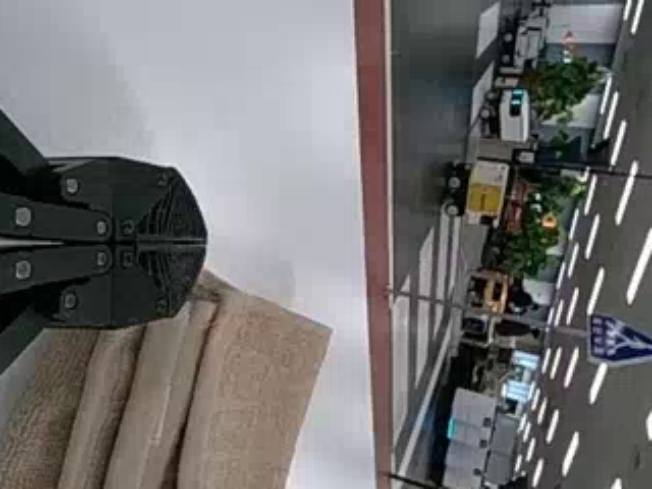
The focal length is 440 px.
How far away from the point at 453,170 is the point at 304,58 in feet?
17.794

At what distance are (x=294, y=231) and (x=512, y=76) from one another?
8.967m

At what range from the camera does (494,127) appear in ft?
22.466

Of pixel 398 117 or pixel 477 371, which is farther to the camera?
pixel 477 371

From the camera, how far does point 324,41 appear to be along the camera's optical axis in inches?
14.10

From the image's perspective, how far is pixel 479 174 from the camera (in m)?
5.185

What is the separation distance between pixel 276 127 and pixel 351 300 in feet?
0.860

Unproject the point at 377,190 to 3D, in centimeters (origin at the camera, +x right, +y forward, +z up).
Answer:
(39.9, 334.7, 41.1)

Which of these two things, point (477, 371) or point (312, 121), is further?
point (477, 371)

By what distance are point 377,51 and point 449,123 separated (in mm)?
2468

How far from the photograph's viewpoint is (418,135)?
4.015 metres

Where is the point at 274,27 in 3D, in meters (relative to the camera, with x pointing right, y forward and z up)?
(-0.035, 0.299, 0.147)

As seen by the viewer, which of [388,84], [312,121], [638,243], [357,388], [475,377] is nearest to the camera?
[312,121]

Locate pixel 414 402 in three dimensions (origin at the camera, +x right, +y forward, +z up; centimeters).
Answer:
(116.8, 573.2, -207.6)

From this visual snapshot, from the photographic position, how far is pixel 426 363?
6103mm

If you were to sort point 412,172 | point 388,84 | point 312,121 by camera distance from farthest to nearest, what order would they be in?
point 412,172 → point 388,84 → point 312,121

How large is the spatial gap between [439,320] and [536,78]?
504.6cm

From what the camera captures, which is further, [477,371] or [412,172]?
[477,371]

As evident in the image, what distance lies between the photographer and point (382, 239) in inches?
140.97

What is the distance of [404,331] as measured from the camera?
15.194 ft

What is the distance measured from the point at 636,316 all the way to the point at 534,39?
5371 millimetres

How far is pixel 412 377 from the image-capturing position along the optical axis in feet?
17.752

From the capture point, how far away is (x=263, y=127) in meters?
0.312
